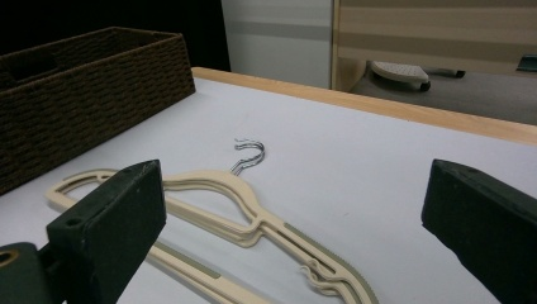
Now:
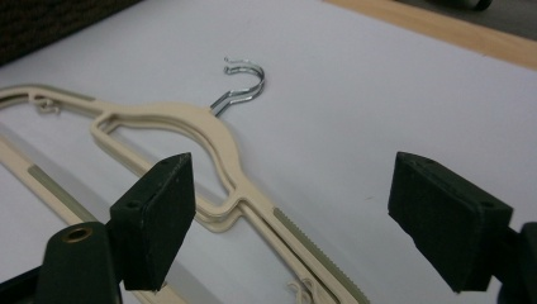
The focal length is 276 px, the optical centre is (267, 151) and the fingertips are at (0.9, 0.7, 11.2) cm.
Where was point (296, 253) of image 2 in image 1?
[303, 249]
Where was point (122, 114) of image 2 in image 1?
[167, 181]
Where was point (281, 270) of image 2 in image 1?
[294, 264]
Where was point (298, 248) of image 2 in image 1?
[303, 245]
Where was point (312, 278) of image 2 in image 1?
[315, 261]
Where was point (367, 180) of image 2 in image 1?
[344, 203]
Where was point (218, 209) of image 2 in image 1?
[246, 228]
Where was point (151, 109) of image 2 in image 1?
[188, 175]
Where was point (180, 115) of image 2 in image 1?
[209, 177]
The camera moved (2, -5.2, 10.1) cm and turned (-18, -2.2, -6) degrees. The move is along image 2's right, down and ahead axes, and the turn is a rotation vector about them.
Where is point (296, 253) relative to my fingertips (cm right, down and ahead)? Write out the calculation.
Match in image 1: (303, 249)
Lens distortion: small
Corrected for the turn = (303, 249) rotated by (18, 2.2, 6) degrees = (306, 162)
Shift in y = 162 - 253 = -91 px
Pixels from centre = 162 - 151 = 11 px
Depth = (focal length * move down - pixels from centre * move ahead) / shift = (276 * (-5.2) - 11 * 10.1) / (-91) = (-1435.2 - 111.1) / (-91) = -1546.3 / (-91) = 17.0 cm
Right of the camera = (x - centre x) * depth / focal length = (296 - 267) * 17.0 / 276 = 1.8 cm
Down from the camera = (y - centre y) * depth / focal length = (253 - 151) * 17.0 / 276 = 6.3 cm
Offset = (right, down, depth) - fingertips = (1.8, 6.3, 17.0) - (0.9, 0.7, 11.2) = (0.9, 5.6, 5.8) cm
Between the fingers? no
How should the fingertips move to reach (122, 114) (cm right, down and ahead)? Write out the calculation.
Match in image 1: (167, 181)
Lens distortion: small
Corrected for the turn = (167, 181) rotated by (18, 2.2, 6) degrees = (179, 83)
Shift in x = 179 - 122 = 57 px
Pixels from centre = 179 - 267 = -88 px
Depth = (focal length * move right - pixels from centre * move ahead) / shift = (276 * 2 - (-88) * 10.1) / 57 = (552 - (-888.8)) / 57 = 1440.8 / 57 = 25.3 cm
Right of the camera ~ -13.5 cm
Down from the camera ~ -3.4 cm
Offset = (right, down, depth) - fingertips = (-13.5, -3.4, 25.3) - (0.9, 0.7, 11.2) = (-14.4, -4.1, 14.1) cm
Between the fingers? no
